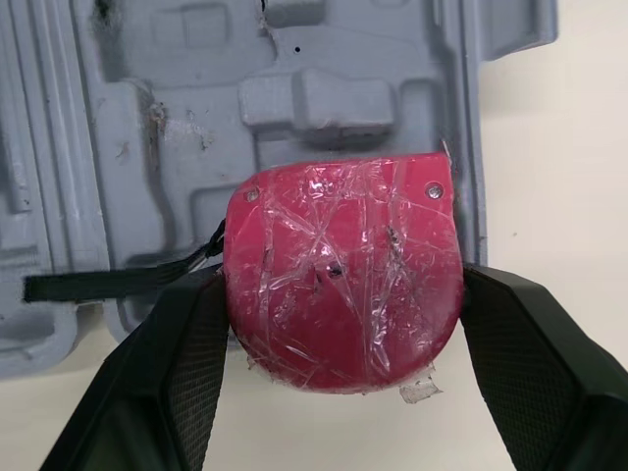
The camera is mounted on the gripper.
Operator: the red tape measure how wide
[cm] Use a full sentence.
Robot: Edge to edge, the red tape measure spans 5.5 centimeters.
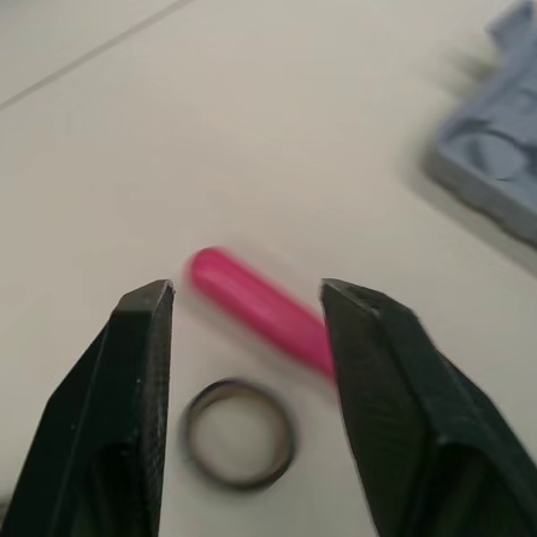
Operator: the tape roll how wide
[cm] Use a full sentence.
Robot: Edge to edge, the tape roll spans 4.1 centimeters.
